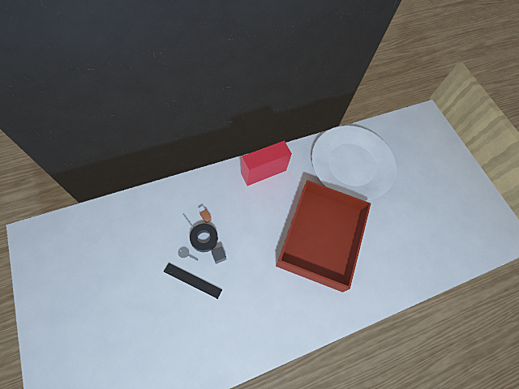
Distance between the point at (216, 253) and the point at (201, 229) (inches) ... 2.8
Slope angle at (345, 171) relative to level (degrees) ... 0
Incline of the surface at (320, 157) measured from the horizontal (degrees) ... 20
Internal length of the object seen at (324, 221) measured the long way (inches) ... 8.4
